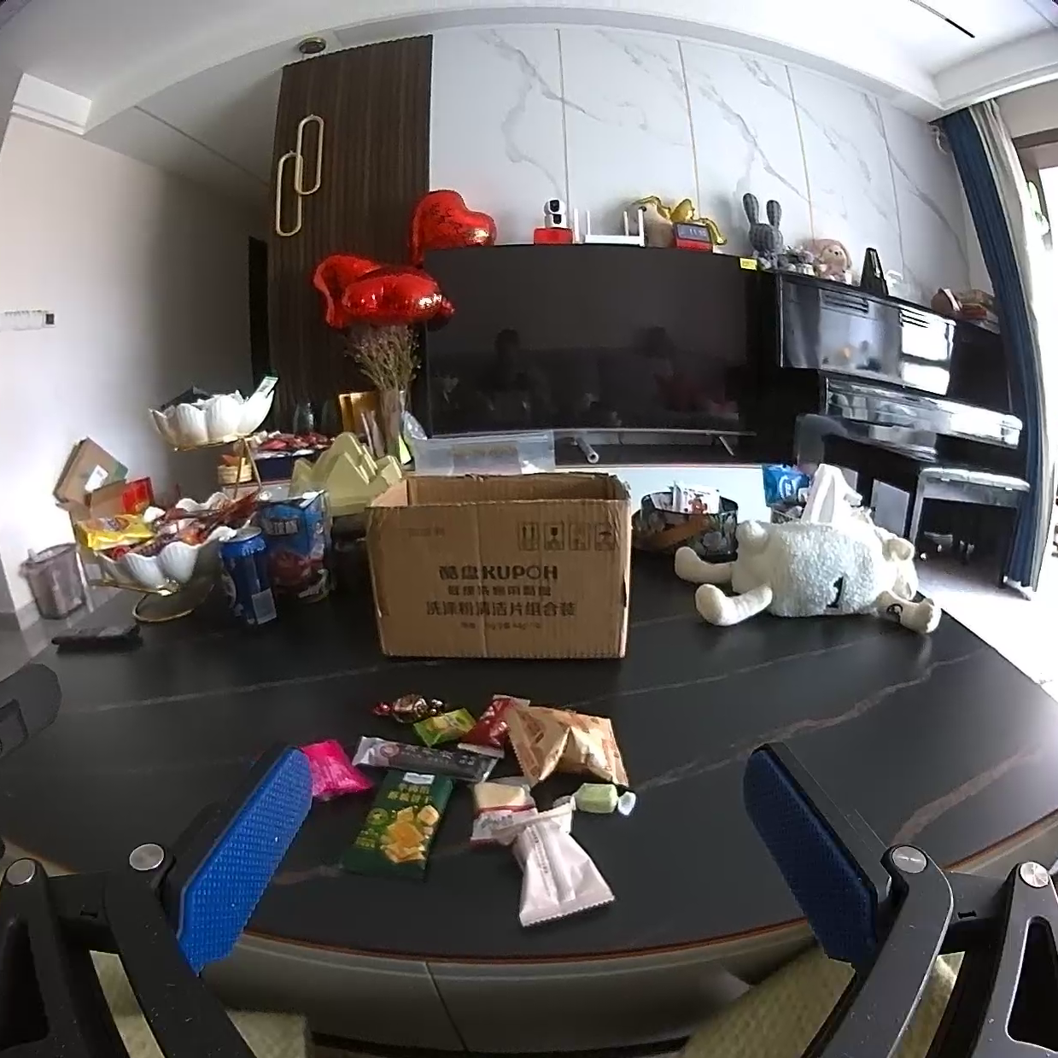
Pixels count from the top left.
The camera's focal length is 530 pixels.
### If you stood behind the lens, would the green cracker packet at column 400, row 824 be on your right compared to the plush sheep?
No

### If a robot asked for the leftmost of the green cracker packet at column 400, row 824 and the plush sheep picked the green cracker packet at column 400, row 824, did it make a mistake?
No

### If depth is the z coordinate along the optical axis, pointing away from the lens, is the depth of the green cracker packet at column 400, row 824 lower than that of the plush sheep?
Yes

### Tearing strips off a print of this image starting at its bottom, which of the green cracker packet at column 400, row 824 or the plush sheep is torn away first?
The green cracker packet

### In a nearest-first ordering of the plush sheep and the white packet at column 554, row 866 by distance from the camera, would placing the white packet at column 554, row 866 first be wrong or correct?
Correct

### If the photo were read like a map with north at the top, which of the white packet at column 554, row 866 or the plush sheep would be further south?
The white packet

